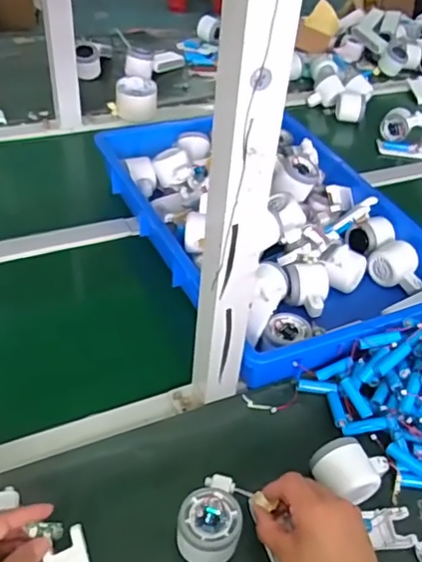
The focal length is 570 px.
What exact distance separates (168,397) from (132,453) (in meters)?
0.088

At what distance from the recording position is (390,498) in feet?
1.896

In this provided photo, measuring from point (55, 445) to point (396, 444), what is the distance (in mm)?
381

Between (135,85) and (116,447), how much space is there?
34.58 inches

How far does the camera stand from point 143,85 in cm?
125.7

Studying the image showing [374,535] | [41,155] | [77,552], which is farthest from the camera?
[41,155]

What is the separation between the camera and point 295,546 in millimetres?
471

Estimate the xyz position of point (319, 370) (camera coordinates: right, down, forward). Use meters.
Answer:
(0.135, 0.111, 0.692)

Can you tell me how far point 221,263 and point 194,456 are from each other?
22.7 centimetres

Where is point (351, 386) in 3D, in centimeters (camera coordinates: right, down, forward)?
(16.7, 12.5, 66.2)

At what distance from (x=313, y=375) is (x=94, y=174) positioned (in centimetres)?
76.7

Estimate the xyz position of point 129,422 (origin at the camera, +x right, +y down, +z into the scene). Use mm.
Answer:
(-93, 162, 642)

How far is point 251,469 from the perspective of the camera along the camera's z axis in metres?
0.591

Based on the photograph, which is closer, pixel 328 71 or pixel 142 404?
pixel 142 404

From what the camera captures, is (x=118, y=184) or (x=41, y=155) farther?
(x=41, y=155)

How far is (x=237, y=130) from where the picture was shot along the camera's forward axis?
0.430 metres

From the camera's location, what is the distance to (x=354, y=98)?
1.301 meters

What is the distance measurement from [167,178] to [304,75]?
706 millimetres

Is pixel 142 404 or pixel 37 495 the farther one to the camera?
pixel 142 404

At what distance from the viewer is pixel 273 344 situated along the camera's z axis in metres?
0.678

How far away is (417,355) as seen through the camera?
0.656 meters

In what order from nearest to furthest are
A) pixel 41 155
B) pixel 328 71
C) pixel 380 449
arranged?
1. pixel 380 449
2. pixel 41 155
3. pixel 328 71

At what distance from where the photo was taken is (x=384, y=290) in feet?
2.757
